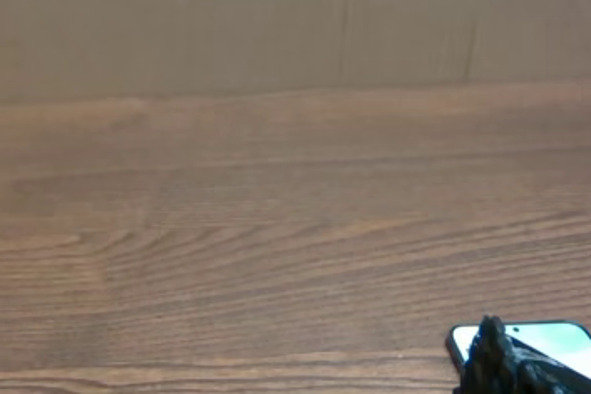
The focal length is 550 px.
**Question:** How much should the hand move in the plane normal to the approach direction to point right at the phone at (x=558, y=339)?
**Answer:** right: 186 mm / down: 141 mm

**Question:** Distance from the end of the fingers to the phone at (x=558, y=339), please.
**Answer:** 277 mm

